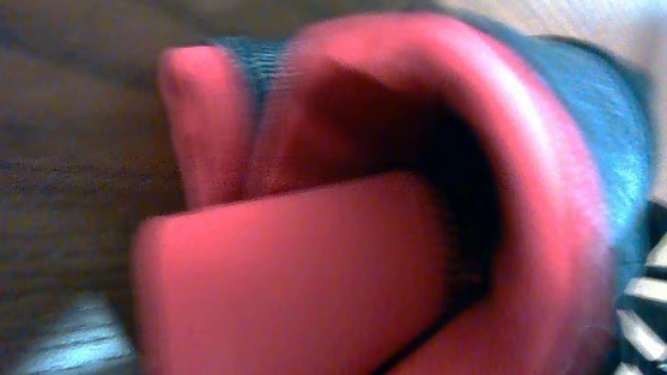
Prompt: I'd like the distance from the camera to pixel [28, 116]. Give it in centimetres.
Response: approximately 6.1 centimetres

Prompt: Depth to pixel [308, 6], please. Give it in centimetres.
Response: approximately 9.3 centimetres

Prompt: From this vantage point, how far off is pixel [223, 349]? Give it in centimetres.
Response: approximately 5.4 centimetres

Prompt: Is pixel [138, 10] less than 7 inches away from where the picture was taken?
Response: yes

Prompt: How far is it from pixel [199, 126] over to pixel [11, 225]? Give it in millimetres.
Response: approximately 35 millimetres

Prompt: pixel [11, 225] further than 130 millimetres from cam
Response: no

